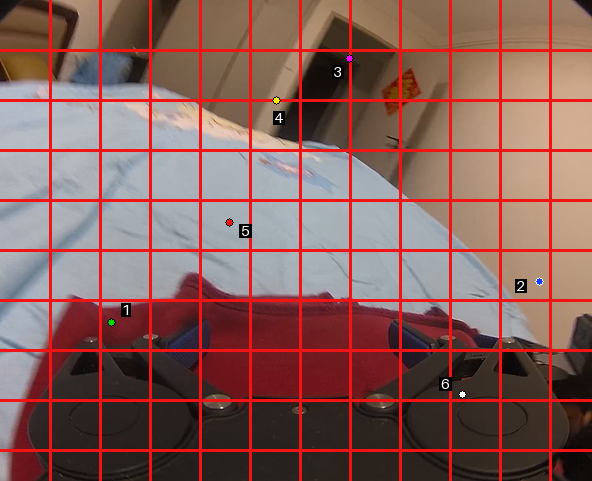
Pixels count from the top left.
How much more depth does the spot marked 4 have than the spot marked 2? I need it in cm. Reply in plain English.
by 134.9 centimeters
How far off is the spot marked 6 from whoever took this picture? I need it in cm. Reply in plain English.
About 5.7 centimeters from the camera.
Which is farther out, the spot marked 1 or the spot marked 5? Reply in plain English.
The spot marked 5 is farther.
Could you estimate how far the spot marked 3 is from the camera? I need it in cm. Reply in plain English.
Looks like 324.8 centimeters.
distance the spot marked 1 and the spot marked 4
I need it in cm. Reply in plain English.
Estimated: 280.5 centimeters.
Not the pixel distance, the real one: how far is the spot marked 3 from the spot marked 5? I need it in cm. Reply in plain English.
Close to 411.8 centimeters.
